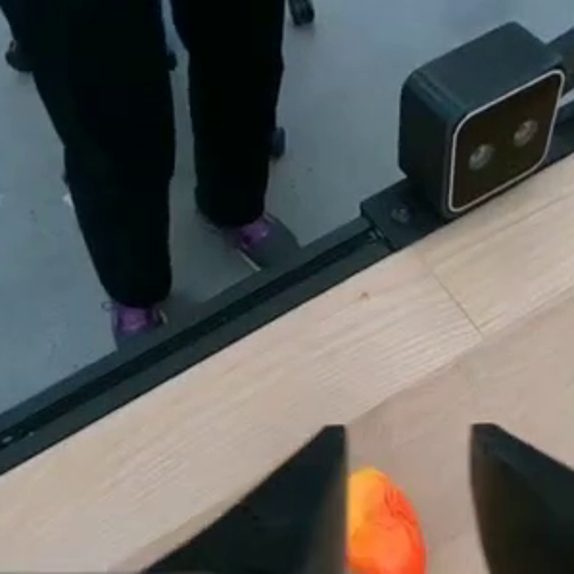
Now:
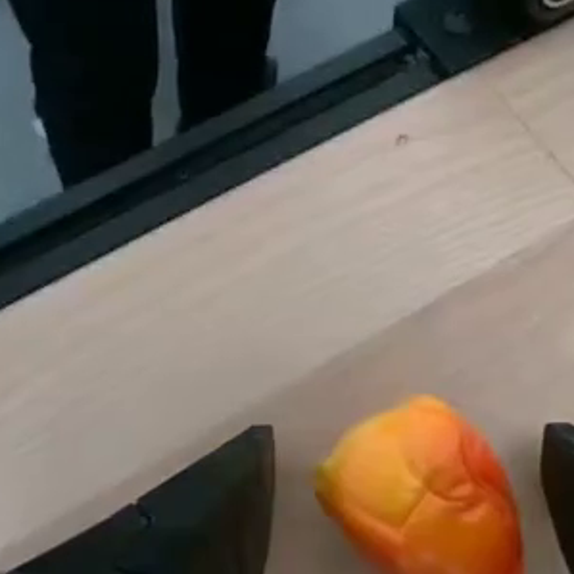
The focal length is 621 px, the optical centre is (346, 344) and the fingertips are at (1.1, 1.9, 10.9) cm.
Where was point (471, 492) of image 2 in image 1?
[391, 521]
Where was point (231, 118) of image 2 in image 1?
[252, 281]
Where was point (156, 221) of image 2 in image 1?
[204, 354]
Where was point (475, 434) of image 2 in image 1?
[395, 490]
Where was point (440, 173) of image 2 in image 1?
[387, 318]
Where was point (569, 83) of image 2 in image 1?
[471, 255]
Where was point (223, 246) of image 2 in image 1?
[247, 370]
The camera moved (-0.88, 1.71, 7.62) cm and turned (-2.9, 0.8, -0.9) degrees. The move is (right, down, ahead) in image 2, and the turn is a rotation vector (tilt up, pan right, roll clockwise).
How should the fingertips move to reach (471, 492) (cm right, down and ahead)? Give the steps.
Same point in image 1: (391, 521)
Lens distortion: small
Without the rotation = (391, 521) rotated by (2.9, -0.8, 0.9) degrees = (379, 488)
Disparity in x = 379 − 471 = -92 px
Pixels from centre = 379 − 346 = 33 px
Depth = (focal length × move right − pixels from centre × move ahead) / disparity = (621 × (-0.88) − 33 × 7.62) / (-92) = (-546.48 − 251.46) / (-92) = -797.94 / (-92) = 8.7 cm
Right of the camera = (x − centre x) × depth / focal length = (471 − 346) × 8.7 / 621 = 1.8 cm
Down from the camera = (y − centre y) × depth / focal length = (492 − 344) × 8.7 / 621 = 2.1 cm
From the fingertips = (right, down, depth) − fingertips = (1.8, 2.1, 8.7) − (1.1, 1.9, 10.9) = (0.7, 0.2, -2.2) cm
If I closed now, would that point be between the fingertips? yes
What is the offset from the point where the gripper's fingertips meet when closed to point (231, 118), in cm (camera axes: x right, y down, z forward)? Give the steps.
Same point in image 1: (252, 281)
Lens distortion: small
Without the rotation = (252, 281) rotated by (2.9, -0.8, 0.9) degrees = (244, 247)
Disparity in y = 247 − 118 = 129 px
Pixels from centre = 247 − 344 = -97 px
Depth = (focal length × move down − pixels from centre × move ahead) / disparity = (621 × 1.71 − (-97) × 7.62) / 129 = (1061.91 − (-739.14)) / 129 = 1801.05 / 129 = 14.0 cm
Right of the camera = (x − centre x) × depth / focal length = (231 − 346) × 14.0 / 621 = -2.6 cm
Down from the camera = (y − centre y) × depth / focal length = (118 − 344) × 14.0 / 621 = -5.1 cm
From the fingertips = (right, down, depth) − fingertips = (-2.6, -5.1, 14.0) − (1.1, 1.9, 10.9) = (-3.7, -7.0, 3.1) cm
If I closed now, would that point be between the fingertips? no
